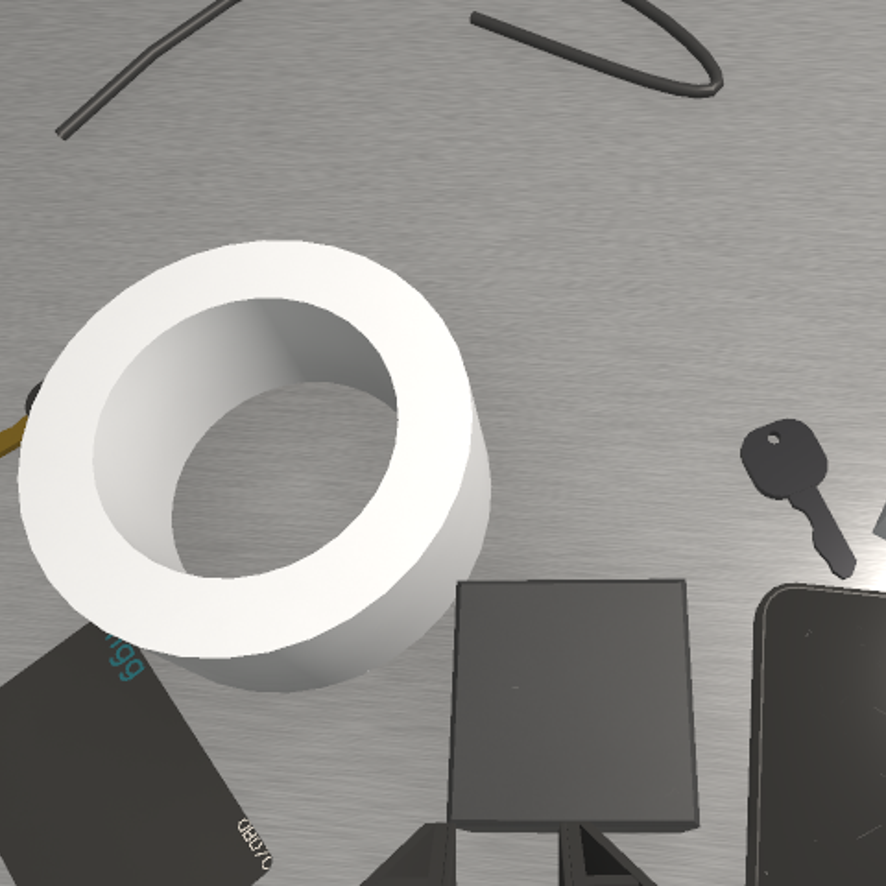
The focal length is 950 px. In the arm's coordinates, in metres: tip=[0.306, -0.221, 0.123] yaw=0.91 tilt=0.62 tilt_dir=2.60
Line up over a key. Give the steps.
Key: at (798, 484)
Where the gripper would land if lowered straight down: (538, 856)
Offset right in the picture ≈ 0.074 m
Offset up in the picture ≈ 0.095 m
Picture right, in the arm's axes = (cos(yaw), sin(yaw)) = (cos(0.91), sin(0.91)) = (0.614, 0.790)
Picture up, in the arm's axes = (-sin(yaw), cos(yaw)) = (-0.790, 0.614)
Move = offset right × picture right + offset up × picture up = 0.074 × (0.614, 0.790) + 0.095 × (-0.790, 0.614) = (-0.030, 0.117) m
Target = tip + move = (0.306, -0.221) + (-0.030, 0.117) = (0.276, -0.104) m
Length of the move = √((-0.030)² + 0.117²) = 0.121 m
Lined up before the move (within 0.02 m)? 0.121 ≥ 0.02, so no
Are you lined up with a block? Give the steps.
Block: at (573, 707)
Where the gripper would land if lowered straight down: (538, 856)
Offset right in the picture ≈ 0.010 m
Offset up in the picture ≈ 0.028 m
Picture right, in the arm's axes = (cos(yaw), sin(yaw)) = (cos(0.91), sin(0.91)) = (0.614, 0.790)
Picture up, in the arm's axes = (-sin(yaw), cos(yaw)) = (-0.790, 0.614)
Move = offset right × picture right + offset up × picture up = 0.010 × (0.614, 0.790) + 0.028 × (-0.790, 0.614) = (-0.016, 0.025) m
Target = tip + move = (0.306, -0.221) + (-0.016, 0.025) = (0.290, -0.196) m
Length of the move = √((-0.016)² + 0.025²) = 0.030 m
Lined up (within 0.02 m)? 0.030 ≥ 0.02, so no
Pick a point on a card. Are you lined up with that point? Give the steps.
Card: at (100, 778)
Where the gripper would land if lowered straight down: (538, 856)
Offset right in the picture ≈ -0.115 m
Offset up in the picture ≈ 0.019 m
Picture right, in the arm's axes = (cos(yaw), sin(yaw)) = (cos(0.91), sin(0.91)) = (0.614, 0.790)
Picture up, in the arm's axes = (-sin(yaw), cos(yaw)) = (-0.790, 0.614)
Move = offset right × picture right + offset up × picture up = -0.115 × (0.614, 0.790) + 0.019 × (-0.790, 0.614) = (-0.086, -0.079) m
Target = tip + move = (0.306, -0.221) + (-0.086, -0.079) = (0.220, -0.300) m
Length of the move = √((-0.086)² + (-0.079)²) = 0.117 m
Lined up (within 0.02 m)? 0.117 ≥ 0.02, so no
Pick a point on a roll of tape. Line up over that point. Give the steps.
Roll of tape: at (187, 381)
Where the gripper would land if lowered straight down: (538, 856)
Offset right in the picture ≈ -0.097 m
Offset up in the picture ≈ 0.123 m
Picture right, in the arm's axes = (cos(yaw), sin(yaw)) = (cos(0.91), sin(0.91)) = (0.614, 0.790)
Picture up, in the arm's axes = (-sin(yaw), cos(yaw)) = (-0.790, 0.614)
Move = offset right × picture right + offset up × picture up = -0.097 × (0.614, 0.790) + 0.123 × (-0.790, 0.614) = (-0.157, -0.001) m
Target = tip + move = (0.306, -0.221) + (-0.157, -0.001) = (0.149, -0.222) m
Length of the move = √((-0.157)² + (-0.001)²) = 0.157 m
Lined up before the move (within 0.02 m)? 0.157 ≥ 0.02, so no
